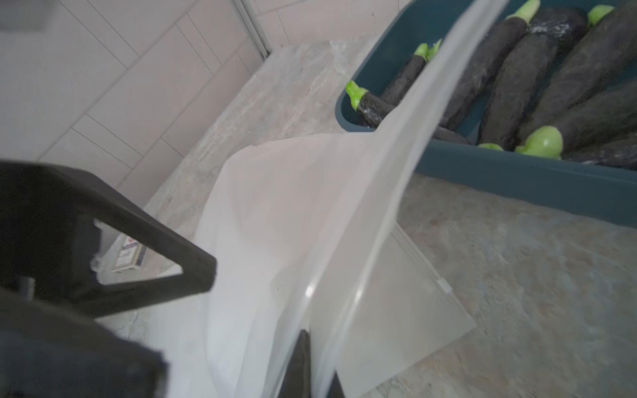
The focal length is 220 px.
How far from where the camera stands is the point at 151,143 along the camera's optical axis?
1.855 feet

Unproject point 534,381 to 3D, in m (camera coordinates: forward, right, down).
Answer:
(0.155, 0.157, 0.110)

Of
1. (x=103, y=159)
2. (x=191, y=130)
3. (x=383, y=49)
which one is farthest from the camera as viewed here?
(x=191, y=130)

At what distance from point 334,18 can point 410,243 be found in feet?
1.65

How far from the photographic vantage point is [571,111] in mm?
180

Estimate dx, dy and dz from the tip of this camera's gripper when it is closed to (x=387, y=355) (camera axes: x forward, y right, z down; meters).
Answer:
(0.101, 0.068, 0.068)

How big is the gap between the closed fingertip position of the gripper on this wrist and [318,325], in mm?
8

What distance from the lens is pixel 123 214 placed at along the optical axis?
107 millimetres

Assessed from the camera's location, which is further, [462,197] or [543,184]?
[462,197]

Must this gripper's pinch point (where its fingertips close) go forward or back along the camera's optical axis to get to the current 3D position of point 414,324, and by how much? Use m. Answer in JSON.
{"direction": "forward", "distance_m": 0.102}

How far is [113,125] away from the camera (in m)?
0.51

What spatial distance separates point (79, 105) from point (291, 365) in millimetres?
657

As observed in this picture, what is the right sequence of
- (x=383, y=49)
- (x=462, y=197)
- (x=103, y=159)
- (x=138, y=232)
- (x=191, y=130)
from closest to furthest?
(x=138, y=232)
(x=462, y=197)
(x=383, y=49)
(x=103, y=159)
(x=191, y=130)

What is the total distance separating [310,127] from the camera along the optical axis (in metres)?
0.40

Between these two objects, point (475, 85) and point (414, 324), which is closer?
point (414, 324)

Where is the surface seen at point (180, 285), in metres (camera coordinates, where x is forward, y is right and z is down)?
(0.122, -0.070, 0.038)

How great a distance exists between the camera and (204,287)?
0.12m

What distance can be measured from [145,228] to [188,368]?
23.8cm

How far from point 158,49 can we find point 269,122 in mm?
329

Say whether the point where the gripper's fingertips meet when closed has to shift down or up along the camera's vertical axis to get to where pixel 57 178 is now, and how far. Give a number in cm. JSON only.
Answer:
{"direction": "up", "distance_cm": 6.5}

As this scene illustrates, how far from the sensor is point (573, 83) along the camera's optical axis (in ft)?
0.65

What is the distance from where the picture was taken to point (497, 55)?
0.24 m

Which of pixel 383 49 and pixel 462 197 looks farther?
pixel 383 49

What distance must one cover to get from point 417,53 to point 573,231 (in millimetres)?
265

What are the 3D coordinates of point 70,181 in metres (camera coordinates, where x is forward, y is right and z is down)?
(0.102, -0.108, -0.013)

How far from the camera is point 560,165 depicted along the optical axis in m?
0.14

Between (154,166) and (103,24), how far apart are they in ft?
0.91
